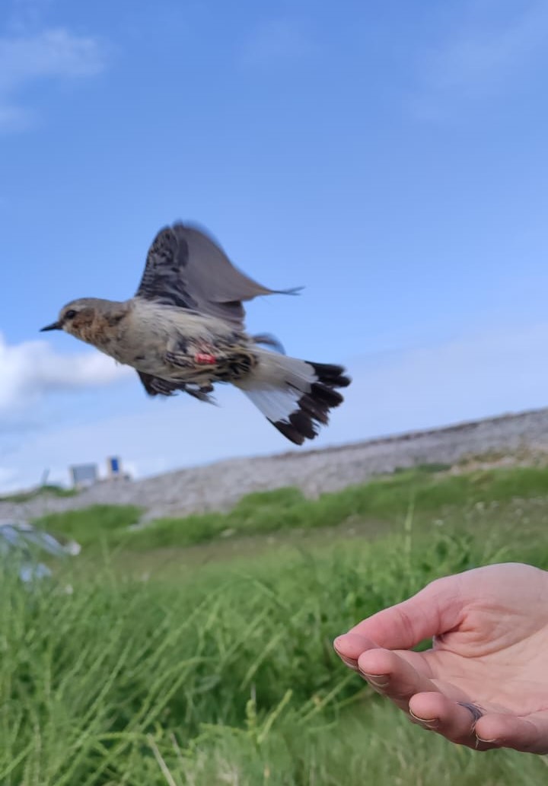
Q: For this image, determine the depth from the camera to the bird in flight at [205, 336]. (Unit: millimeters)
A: 596
